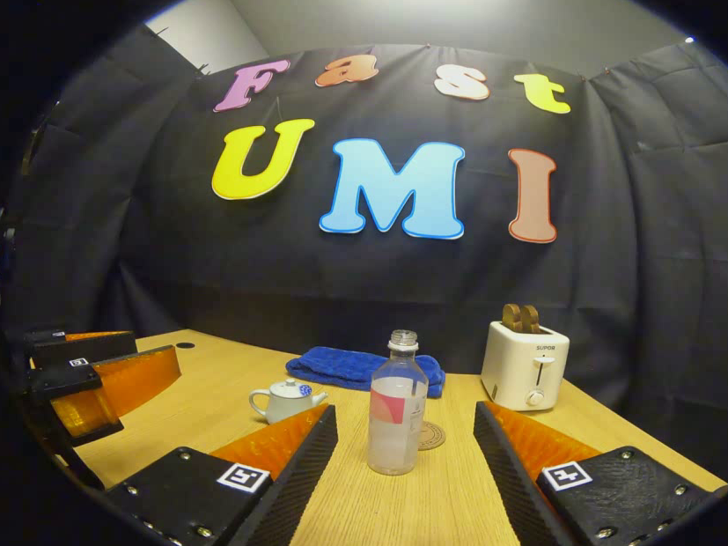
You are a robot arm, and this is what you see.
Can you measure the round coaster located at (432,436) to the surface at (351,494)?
17.3 centimeters
